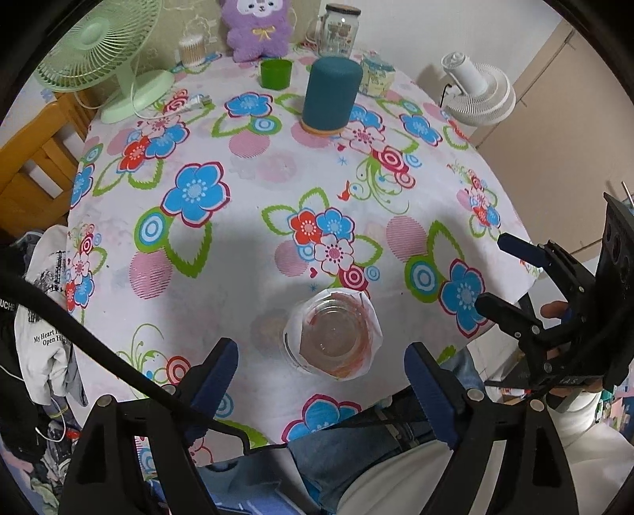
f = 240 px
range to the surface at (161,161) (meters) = 0.250
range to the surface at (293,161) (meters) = 0.274
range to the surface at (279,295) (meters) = 0.230
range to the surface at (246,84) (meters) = 0.312
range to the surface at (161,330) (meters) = 0.201
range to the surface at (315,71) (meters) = 0.203
